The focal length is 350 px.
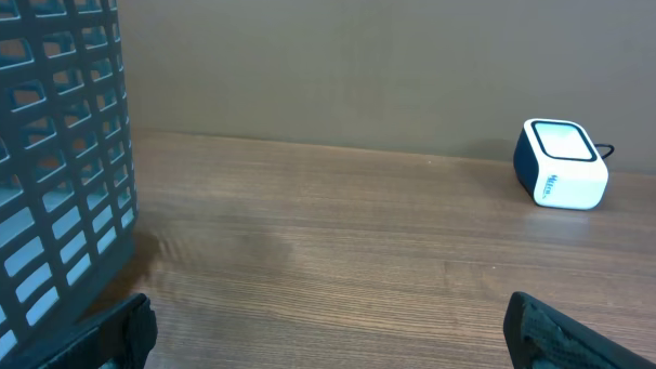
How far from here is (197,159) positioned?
56.0 centimetres

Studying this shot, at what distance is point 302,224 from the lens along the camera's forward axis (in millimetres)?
420

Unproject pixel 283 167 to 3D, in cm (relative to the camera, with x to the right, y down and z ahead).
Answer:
(-7.0, -2.7, 54.9)

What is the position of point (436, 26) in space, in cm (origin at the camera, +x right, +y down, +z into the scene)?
(16.5, -24.0, 53.1)

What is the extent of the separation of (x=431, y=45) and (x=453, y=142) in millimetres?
168

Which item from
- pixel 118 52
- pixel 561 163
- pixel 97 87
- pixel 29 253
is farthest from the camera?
pixel 561 163

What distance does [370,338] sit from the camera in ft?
0.94

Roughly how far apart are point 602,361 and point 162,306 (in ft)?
1.05

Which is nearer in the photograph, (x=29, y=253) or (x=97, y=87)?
(x=29, y=253)

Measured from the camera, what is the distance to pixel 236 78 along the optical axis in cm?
60.9

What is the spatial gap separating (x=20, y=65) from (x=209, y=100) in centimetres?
44.4

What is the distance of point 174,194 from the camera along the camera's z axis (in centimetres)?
46.9

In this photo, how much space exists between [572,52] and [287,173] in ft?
1.53

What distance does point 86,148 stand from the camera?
0.875 ft

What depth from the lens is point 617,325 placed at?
1.008 feet

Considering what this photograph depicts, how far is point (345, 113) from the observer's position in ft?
2.02

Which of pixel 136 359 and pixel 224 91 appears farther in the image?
pixel 224 91

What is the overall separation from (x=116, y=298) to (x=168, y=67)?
0.44 m

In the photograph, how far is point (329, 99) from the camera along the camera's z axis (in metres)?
0.61

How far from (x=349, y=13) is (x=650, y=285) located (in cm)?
50.6

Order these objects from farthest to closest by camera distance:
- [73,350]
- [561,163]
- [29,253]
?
[561,163] → [29,253] → [73,350]

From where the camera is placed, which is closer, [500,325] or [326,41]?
[500,325]

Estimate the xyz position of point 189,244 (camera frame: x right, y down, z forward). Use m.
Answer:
(-0.150, 0.065, 0.382)
